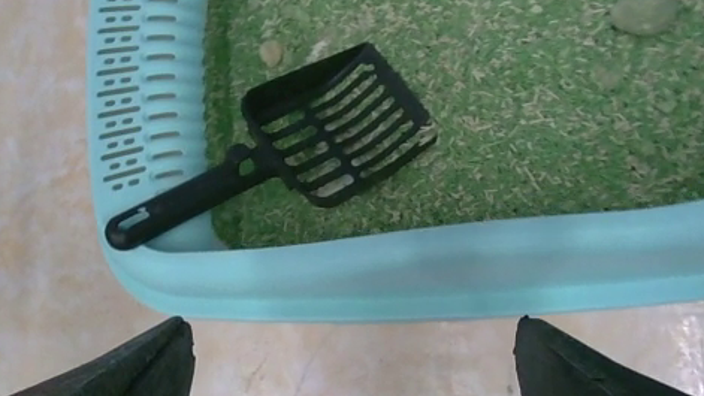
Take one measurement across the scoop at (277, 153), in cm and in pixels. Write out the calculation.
Real size ≈ 22.4 cm
Opposite edges: (105, 228), (414, 95)
Size in pixels = √((414 - 105)² + (228 - 95)²) = 336 px
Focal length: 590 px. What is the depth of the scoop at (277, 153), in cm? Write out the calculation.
Depth = focal length · real size / size in pixels = 590 · 22.4 / 336 = 39.3 cm
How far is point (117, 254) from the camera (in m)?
0.36
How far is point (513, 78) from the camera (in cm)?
38.3
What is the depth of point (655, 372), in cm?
36.9
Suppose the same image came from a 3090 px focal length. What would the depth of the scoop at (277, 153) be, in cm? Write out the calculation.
Depth = focal length · real size / size in pixels = 3090 · 22.4 / 336 = 206.0 cm
